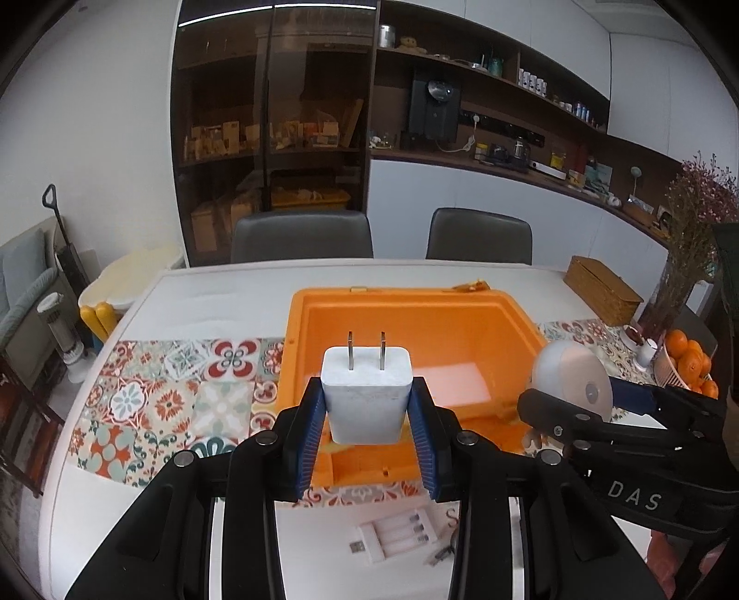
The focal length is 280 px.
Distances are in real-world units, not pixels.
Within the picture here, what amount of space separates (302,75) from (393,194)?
2.673 feet

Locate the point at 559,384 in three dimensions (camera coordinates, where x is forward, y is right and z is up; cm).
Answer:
(12.2, 10.2, -3.7)

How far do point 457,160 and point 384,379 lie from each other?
1.272m

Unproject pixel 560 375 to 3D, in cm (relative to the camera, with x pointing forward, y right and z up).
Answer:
(12.5, 10.4, -3.3)

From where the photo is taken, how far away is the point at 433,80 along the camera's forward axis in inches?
41.40

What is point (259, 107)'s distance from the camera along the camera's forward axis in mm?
975

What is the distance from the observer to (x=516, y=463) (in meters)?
0.066

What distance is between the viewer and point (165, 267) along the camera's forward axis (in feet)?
3.798

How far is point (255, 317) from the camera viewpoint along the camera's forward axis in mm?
523

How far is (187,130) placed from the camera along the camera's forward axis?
2.885ft

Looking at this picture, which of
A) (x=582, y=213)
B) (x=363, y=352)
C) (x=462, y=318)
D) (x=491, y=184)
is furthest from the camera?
(x=582, y=213)

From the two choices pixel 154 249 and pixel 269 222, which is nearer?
pixel 269 222

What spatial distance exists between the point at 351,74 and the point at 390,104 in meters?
0.265

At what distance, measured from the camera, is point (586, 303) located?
665 mm

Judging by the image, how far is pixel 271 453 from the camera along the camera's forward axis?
0.069 meters

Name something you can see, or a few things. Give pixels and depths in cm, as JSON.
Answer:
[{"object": "battery case", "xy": [397, 541], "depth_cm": 22.7}, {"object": "white charger", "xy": [367, 397], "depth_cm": 10.7}, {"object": "orange crate", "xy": [416, 337], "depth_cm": 38.7}]

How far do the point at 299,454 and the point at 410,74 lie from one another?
165.8cm

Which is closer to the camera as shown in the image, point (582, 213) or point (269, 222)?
point (269, 222)
